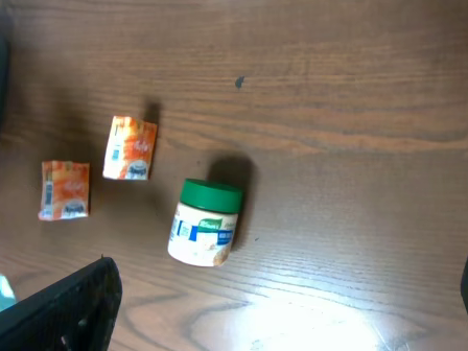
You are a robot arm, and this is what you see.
the green-lidded jar distance from viewpoint - 34.9 cm.
remaining TCP advance to the packet located at (64, 173) - 31.2 cm.
the packet located at (64, 173) offset left or right of the gripper - Left by 28.6 cm.
